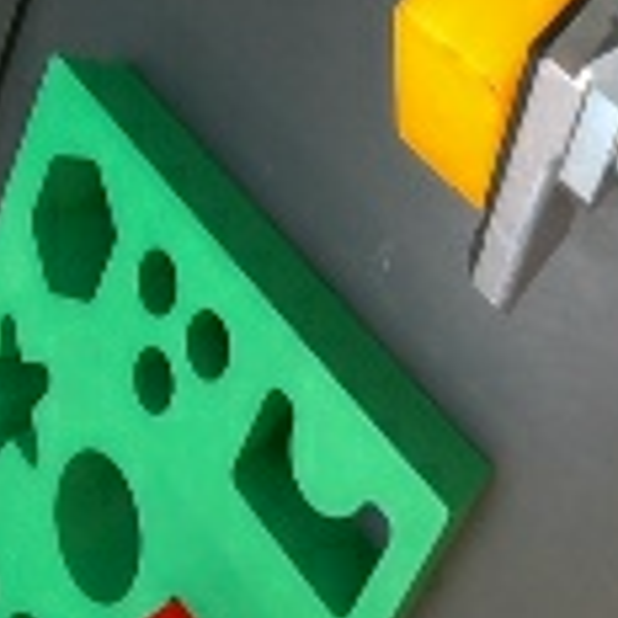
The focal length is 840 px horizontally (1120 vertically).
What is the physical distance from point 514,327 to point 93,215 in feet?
0.69

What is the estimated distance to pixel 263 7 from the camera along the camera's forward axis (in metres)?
0.37

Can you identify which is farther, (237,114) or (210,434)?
(237,114)

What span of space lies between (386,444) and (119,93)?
17.6cm

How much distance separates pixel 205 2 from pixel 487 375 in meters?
0.18

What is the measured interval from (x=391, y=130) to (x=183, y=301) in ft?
0.33

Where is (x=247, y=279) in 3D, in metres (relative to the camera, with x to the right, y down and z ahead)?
(-0.024, -0.009, 0.328)

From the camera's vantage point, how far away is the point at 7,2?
0.43 m

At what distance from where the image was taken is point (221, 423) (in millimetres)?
339

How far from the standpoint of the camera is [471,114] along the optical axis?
0.675ft

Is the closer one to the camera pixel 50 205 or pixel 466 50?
pixel 466 50

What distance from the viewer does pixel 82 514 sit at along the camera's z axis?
40.4 centimetres

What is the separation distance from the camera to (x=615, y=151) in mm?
101

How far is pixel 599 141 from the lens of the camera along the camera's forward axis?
101 millimetres

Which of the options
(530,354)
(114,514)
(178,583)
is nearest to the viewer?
(530,354)

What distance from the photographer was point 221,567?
1.132 feet

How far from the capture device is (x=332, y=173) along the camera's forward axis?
0.36 meters

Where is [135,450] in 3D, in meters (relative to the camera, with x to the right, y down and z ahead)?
(-0.075, 0.045, 0.363)

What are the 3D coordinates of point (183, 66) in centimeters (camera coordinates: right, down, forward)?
(-6.1, -8.8, 39.5)

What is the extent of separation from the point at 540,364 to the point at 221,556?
0.14 m

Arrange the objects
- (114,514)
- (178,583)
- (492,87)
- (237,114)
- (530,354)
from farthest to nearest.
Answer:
(114,514) → (237,114) → (178,583) → (530,354) → (492,87)

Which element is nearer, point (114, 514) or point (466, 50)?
point (466, 50)

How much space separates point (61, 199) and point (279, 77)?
11.5cm
